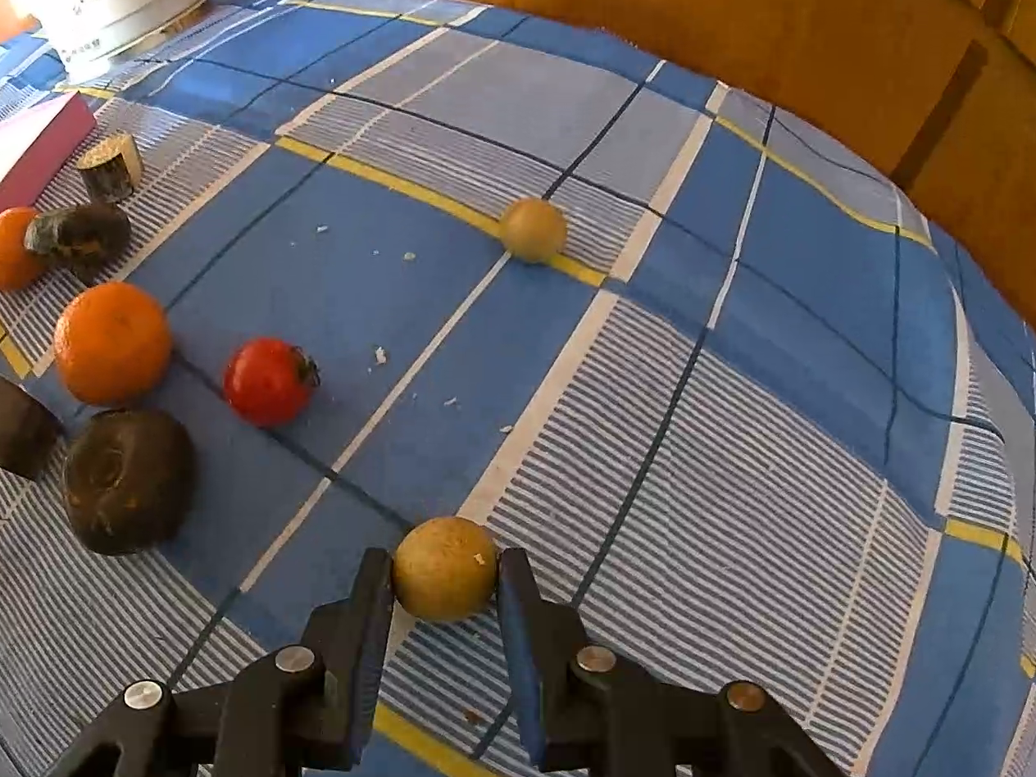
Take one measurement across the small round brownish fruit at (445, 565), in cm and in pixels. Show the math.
Real span ≈ 2.5 cm
Edge pixels: (445, 517), (445, 620)
Span in the image = 620 - 517 = 103 px
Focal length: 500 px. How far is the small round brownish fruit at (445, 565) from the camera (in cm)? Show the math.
Distance = focal length × real span / span in the image = 500 × 2.5 / 103 = 12.1 cm
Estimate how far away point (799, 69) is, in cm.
20.5
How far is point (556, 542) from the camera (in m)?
0.14
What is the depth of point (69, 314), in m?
0.13
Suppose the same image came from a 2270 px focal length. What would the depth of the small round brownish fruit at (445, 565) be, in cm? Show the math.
Distance = focal length × real span / span in the image = 2270 × 2.5 / 103 = 55.1 cm
